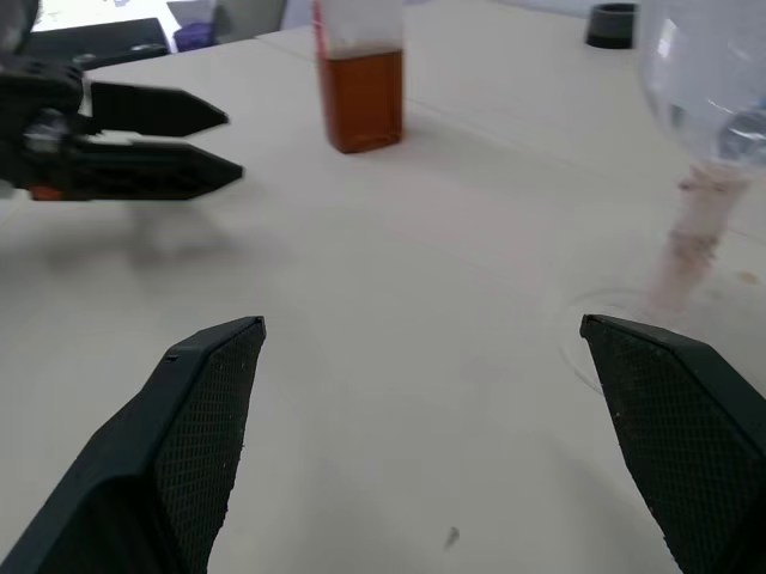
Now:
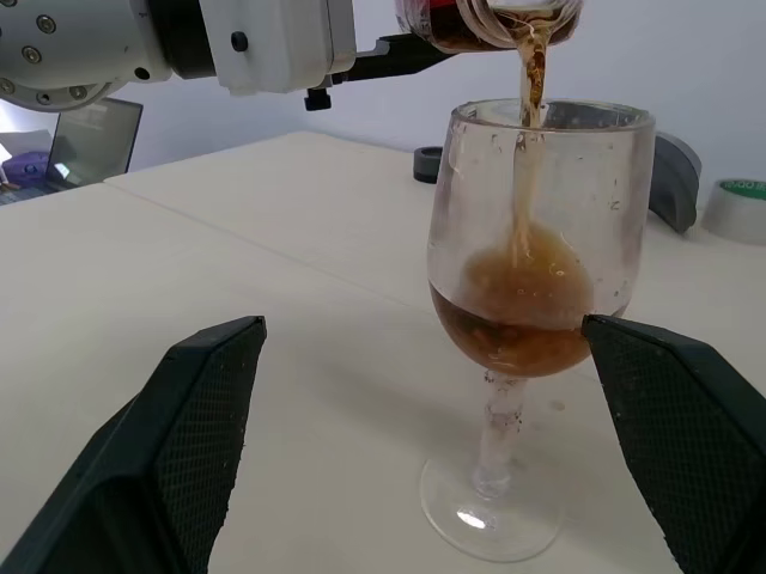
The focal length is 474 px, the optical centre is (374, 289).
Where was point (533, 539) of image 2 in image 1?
hidden
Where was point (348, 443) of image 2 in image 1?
[479, 278]
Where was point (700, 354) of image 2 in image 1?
on the gripper
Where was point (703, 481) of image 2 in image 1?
on the gripper
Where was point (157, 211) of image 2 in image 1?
[303, 64]
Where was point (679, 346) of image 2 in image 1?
on the gripper
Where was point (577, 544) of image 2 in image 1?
hidden
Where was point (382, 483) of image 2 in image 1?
[513, 320]
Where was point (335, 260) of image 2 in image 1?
[483, 115]
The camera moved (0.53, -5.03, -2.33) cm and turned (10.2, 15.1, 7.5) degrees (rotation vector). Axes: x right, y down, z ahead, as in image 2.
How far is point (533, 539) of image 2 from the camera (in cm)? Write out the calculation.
In image 1: hidden, so can't triangulate
Depth ≈ 21.0 cm
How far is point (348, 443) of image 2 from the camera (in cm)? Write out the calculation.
In image 1: (479, 278)
Lens distortion: small
Corrected for the turn = (479, 278) rotated by (-10.2, -15.1, -7.5) degrees = (356, 357)
Disparity in y = 357 - 443 = -86 px
Pixels from centre = 357 - 289 = 68 px
Depth = (focal length · move down - pixels from centre · move ahead) / disparity = (474 · (-5.03) - 68 · (-2.33)) / (-86) = (-2384.22 - (-158.44)) / (-86) = -2225.78 / (-86) = 25.9 cm
